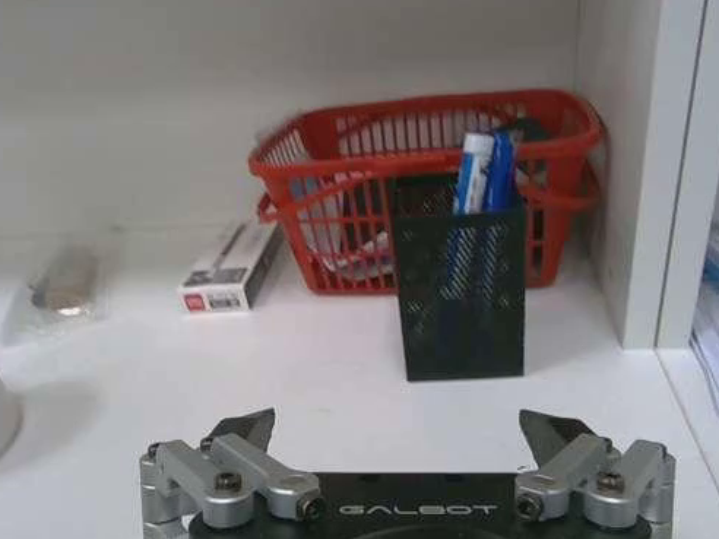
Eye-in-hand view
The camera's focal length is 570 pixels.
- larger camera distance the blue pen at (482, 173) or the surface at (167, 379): The surface at (167, 379).
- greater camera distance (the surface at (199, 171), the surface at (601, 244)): The surface at (199, 171).
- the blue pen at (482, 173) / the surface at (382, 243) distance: 11 cm.
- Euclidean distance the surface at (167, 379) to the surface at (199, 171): 28 cm.
